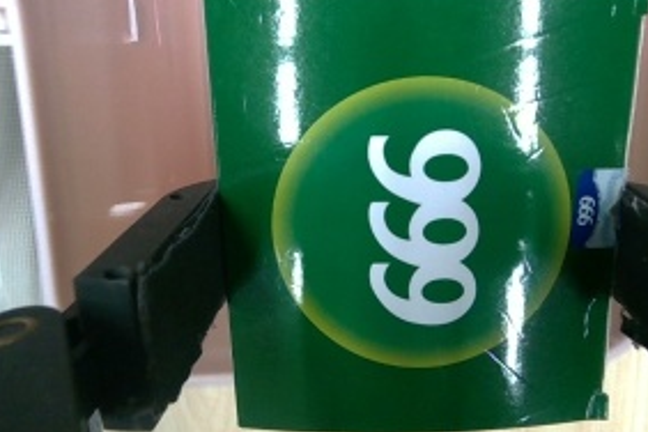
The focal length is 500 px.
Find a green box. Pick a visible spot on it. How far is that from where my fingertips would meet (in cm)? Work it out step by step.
Where the fingertips would meet: at (413, 205), depth ≈ 11.2 cm
Green box: at (423, 97), depth ≈ 8.2 cm
Forward = object depth - fingertip depth = 8.2 - 11.2 = -3.0 cm
Right of the fingertips ≈ -0.1 cm
Down from the fingertips ≈ -1.9 cm
Distance = sqrt(forward^2 + right^2 + down^2) = sqrt((-3.0)^2 + (-0.1)^2 + (-1.9)^2) = 3.6 cm
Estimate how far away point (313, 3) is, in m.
0.078
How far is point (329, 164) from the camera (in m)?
0.084
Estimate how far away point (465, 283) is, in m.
0.089
